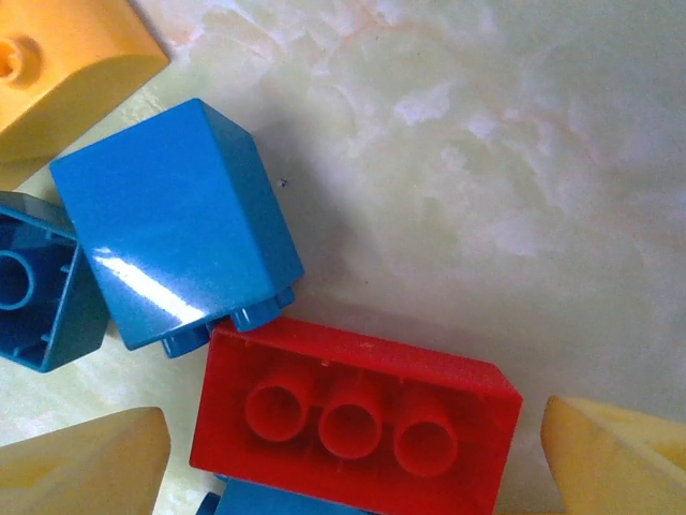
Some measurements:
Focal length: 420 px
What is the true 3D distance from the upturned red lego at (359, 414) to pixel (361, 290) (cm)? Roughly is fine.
3 cm.
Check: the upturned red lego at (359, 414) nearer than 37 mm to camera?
No.
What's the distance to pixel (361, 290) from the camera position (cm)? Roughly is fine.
11 cm.
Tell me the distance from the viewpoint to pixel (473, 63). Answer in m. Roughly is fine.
0.10 m.
